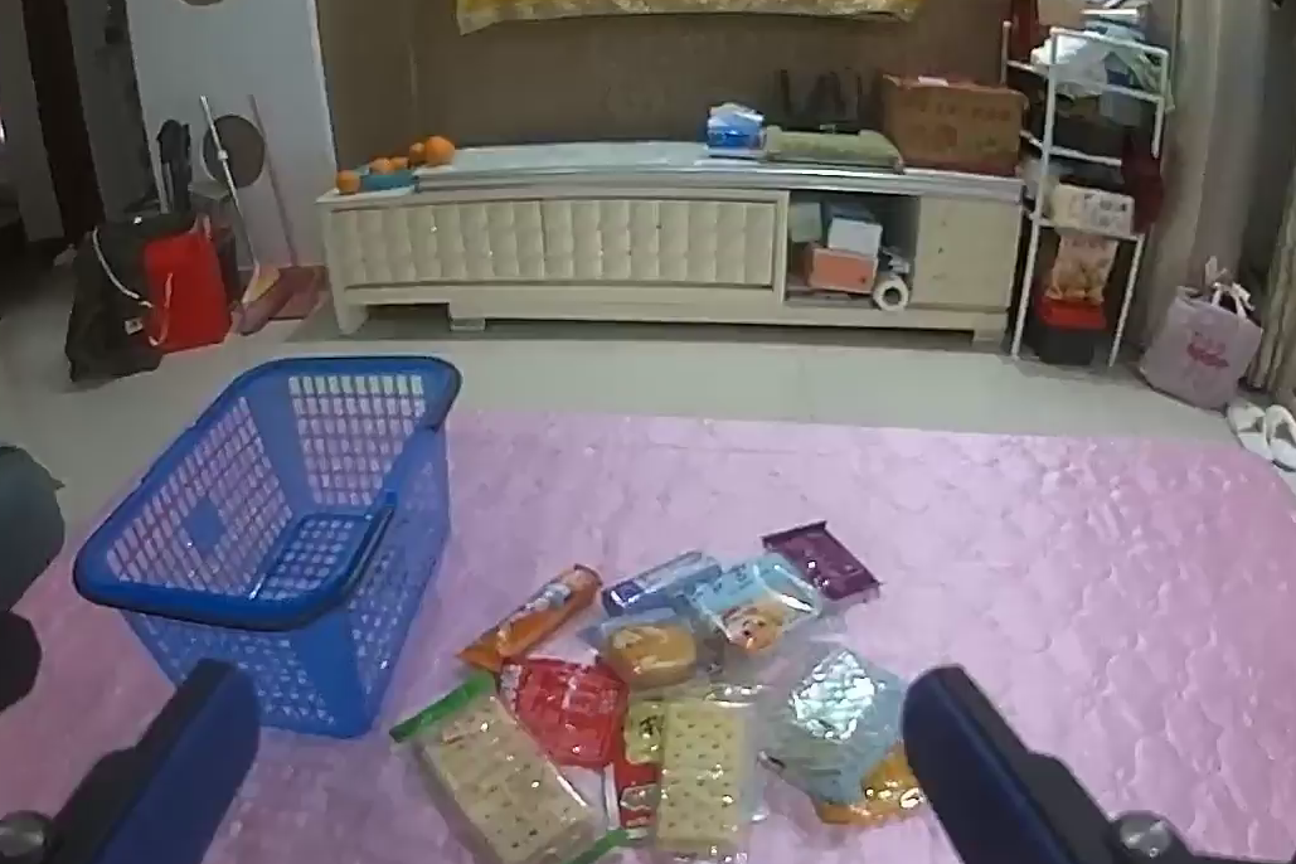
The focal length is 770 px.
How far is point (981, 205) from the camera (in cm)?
153.5
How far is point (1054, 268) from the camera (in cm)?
153.2
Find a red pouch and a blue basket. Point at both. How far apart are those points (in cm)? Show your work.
Red pouch: pixel (572, 707), depth ~ 41.4 cm
Blue basket: pixel (277, 543), depth ~ 55.9 cm
Gap across the image ~ 23.9 cm
Depth gap = 55.9 - 41.4 = 14.5 cm
Straight-line distance = sqrt(gap across the image**2 + depth gap**2) = sqrt(23.9**2 + 14.5**2) = 28.0 cm
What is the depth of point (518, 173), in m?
1.675
